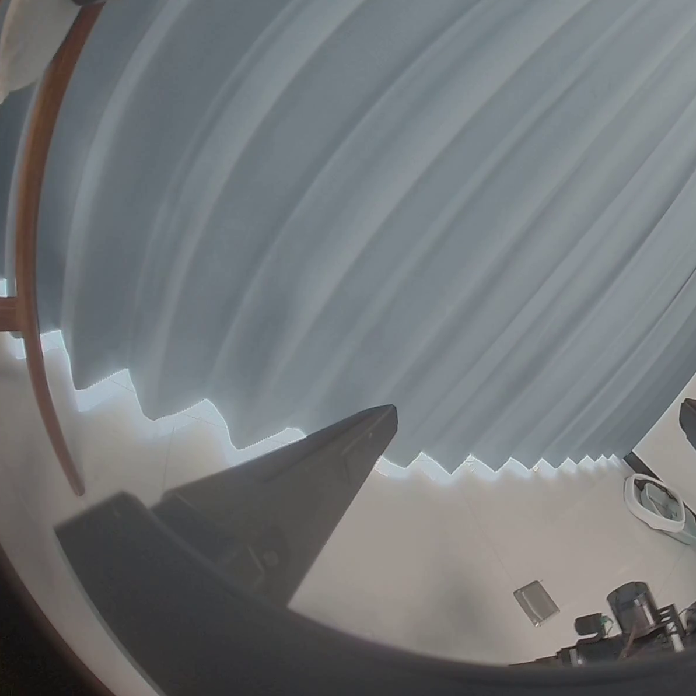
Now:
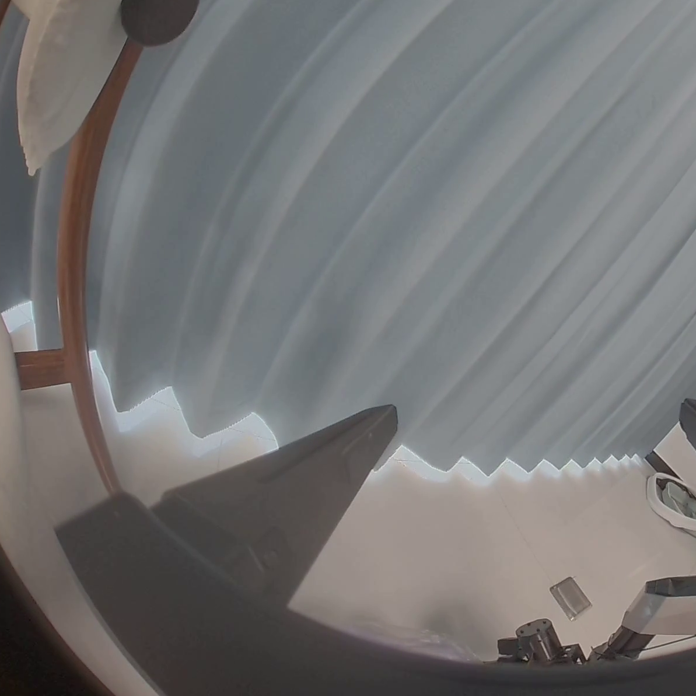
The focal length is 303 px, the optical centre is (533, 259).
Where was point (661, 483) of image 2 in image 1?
[639, 484]
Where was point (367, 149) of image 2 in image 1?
[307, 124]
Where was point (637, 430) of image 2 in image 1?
[612, 429]
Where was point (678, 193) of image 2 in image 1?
[642, 180]
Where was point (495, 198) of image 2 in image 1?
[441, 176]
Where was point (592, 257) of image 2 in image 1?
[550, 243]
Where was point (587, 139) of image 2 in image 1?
[540, 119]
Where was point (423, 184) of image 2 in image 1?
[364, 160]
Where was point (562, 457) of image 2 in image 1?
[531, 456]
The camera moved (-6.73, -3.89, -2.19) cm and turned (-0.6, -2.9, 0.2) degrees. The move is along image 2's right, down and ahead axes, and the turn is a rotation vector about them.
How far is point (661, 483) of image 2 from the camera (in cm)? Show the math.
In image 1: (639, 484)
Lens distortion: too large to triangulate
Depth by eye ≈ 150.7 cm
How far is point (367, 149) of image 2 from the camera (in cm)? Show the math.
In image 1: (307, 124)
Lens distortion: too large to triangulate
Depth by eye ≈ 37.8 cm
